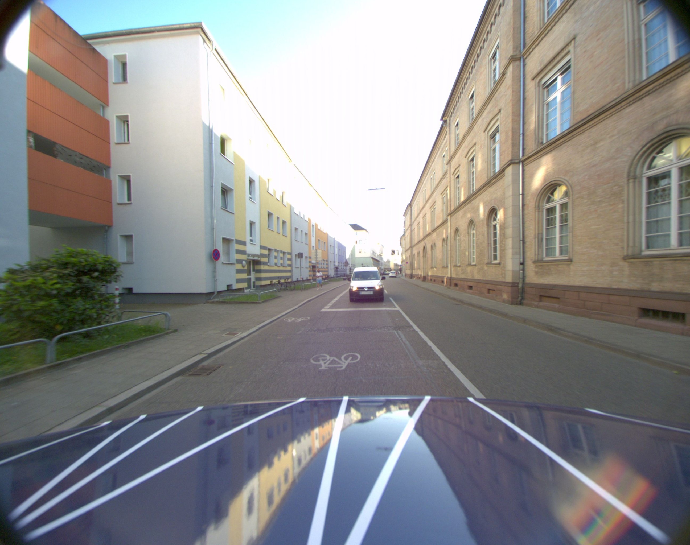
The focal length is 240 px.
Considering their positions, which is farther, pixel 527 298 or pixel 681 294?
pixel 527 298

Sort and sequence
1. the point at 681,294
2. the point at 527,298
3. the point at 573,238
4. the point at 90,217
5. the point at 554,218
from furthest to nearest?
the point at 90,217, the point at 527,298, the point at 554,218, the point at 573,238, the point at 681,294

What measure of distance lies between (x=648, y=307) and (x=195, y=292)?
49.2 ft

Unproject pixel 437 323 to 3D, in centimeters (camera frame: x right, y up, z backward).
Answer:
(293, -155, -778)

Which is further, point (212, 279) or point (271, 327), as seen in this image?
point (212, 279)

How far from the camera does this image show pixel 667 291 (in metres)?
5.52

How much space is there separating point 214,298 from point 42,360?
8.00 metres

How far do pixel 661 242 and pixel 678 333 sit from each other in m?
2.20

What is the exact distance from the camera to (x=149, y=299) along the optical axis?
447 inches

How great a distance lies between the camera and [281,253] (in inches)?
815

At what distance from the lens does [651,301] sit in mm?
5740

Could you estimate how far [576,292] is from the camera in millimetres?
7562

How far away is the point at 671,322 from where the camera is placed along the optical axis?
5.59 m

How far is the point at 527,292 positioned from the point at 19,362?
542 inches

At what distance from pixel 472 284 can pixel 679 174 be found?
9456 millimetres

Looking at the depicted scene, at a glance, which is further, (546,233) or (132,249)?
(132,249)

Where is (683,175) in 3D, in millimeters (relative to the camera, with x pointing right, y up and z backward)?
(7728, 2287, -5560)

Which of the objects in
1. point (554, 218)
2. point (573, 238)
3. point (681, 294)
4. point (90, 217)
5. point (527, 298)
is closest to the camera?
point (681, 294)

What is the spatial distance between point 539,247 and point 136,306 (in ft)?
56.7

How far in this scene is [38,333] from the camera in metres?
4.36

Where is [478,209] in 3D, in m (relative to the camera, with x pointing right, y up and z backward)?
(7.47, 3.68, -13.66)

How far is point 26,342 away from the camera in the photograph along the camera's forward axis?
426 centimetres

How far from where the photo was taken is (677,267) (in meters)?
5.35
